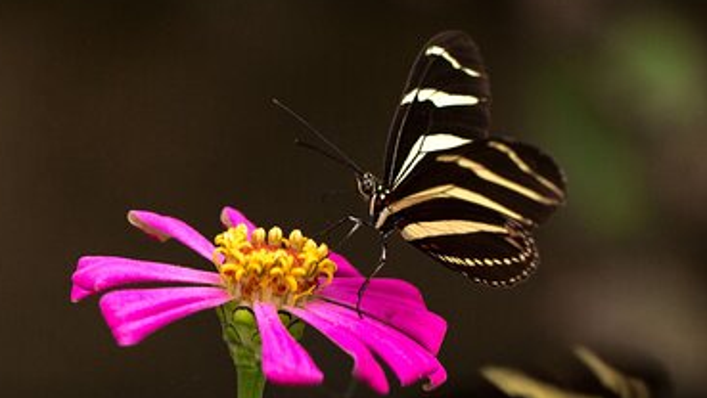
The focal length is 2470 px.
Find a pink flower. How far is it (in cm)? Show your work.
Position in the image: (271, 295)
Edge pixels: (79, 261), (443, 337)
Size in pixels = sqrt((443 - 79)^2 + (337 - 261)^2) = 372 px
Physical size: about 5.1 cm
Depth = focal length * physical size / size in pixels = 2470 * 5.1 / 372 = 33.9 cm
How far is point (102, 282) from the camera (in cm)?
32.6
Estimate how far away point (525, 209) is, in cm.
36.4
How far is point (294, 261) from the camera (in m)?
0.36
